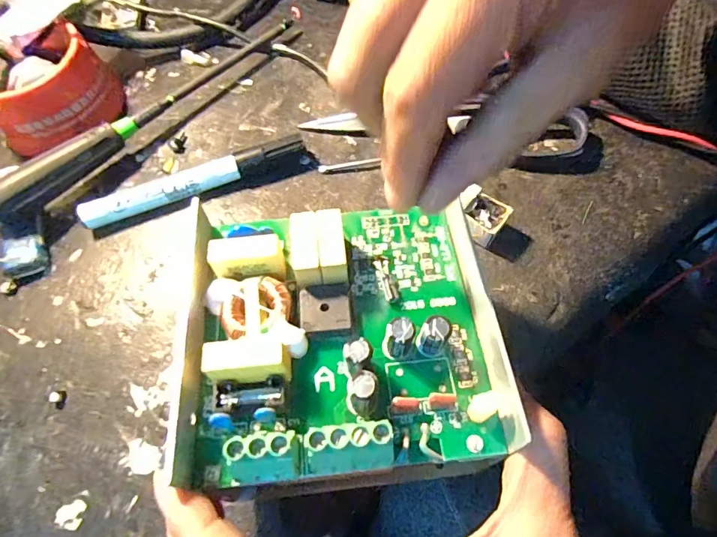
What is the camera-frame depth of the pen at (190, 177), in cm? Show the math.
Edge pixels: (79, 219), (303, 143)
Real size parallel to the image plane ≈ 14.7 cm
Apparent size = sqrt((303 - 79)^2 + (219 - 143)^2) = 237 px
Focal length ≈ 440 px
Distance = focal length * real size / apparent size = 440 * 14.7 / 237 = 27.3 cm
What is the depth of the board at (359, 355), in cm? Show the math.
Edge pixels: (168, 416), (526, 416)
Real size parallel to the image plane ≈ 13.1 cm
Apparent size = 526 - 168 = 358 px
Distance = focal length * real size / apparent size = 440 * 13.1 / 358 = 16.1 cm
